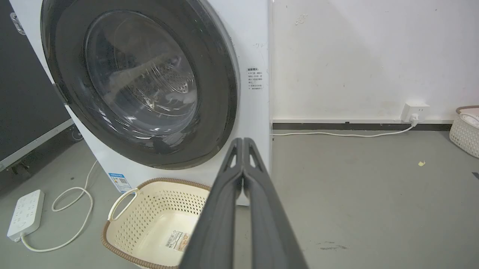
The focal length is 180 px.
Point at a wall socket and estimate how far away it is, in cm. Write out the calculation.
Location: (414, 107)
Edge pixels: (402, 111), (429, 111)
Size in the image = 429 - 402 = 27 px
Physical size ≈ 12.1 cm
Depth = focal length · physical size / size in the image = 180 · 12.1 / 27 = 80.7 cm
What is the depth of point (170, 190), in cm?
63.2
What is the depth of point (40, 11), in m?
0.369
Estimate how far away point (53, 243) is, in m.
0.614
